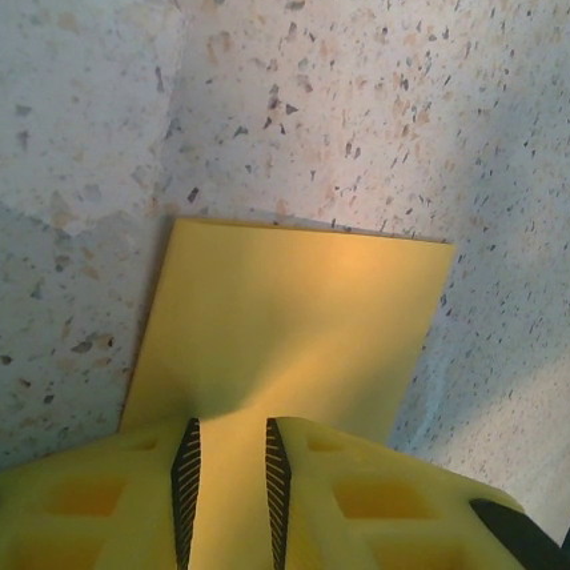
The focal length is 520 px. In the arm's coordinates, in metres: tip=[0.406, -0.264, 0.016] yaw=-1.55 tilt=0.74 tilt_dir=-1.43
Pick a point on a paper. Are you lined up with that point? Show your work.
Paper: pixel (304, 330)
Where the gripper would land if it went straight down: (215, 427)
Gap right in the picture ≈ 0.023 m
Gap up in the picture ≈ 0.012 m
Picture right, in the arm's axes = (cos(yaw), sin(yaw)) = (cos(-1.55), sin(-1.55)) = (0.021, -1.000)
Picture up, in the arm's axes = (-sin(yaw), cos(yaw)) = (1.000, 0.021)
Move = gap right × picture right + gap up × picture up = 0.023 × (0.021, -1.000) + 0.012 × (1.000, 0.021) = (0.012, -0.023) m
Target = tip + move = (0.406, -0.264) + (0.012, -0.023) = (0.418, -0.287) m
Distance to move = √(0.012² + (-0.023)²) = 0.026 m
Lined up (within 0.02 m)? 0.026 ≥ 0.02, so no
